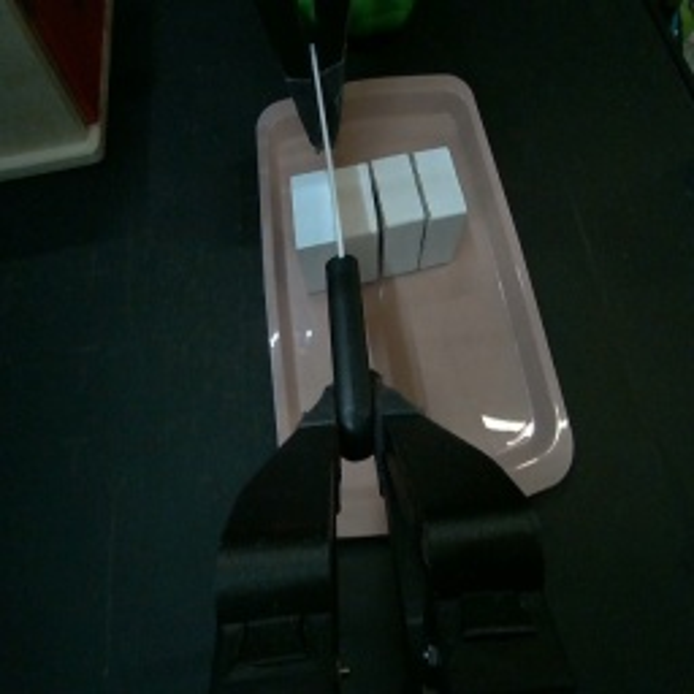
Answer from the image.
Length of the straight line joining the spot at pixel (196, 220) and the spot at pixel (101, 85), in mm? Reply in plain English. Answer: Somewhere around 115 millimetres.
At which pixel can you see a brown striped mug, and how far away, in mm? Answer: I can't spot any brown striped mug.
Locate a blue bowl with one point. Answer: I can't answer that: there isn't a blue bowl in the photo.
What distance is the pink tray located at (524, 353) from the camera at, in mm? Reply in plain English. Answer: 235 millimetres, roughly.
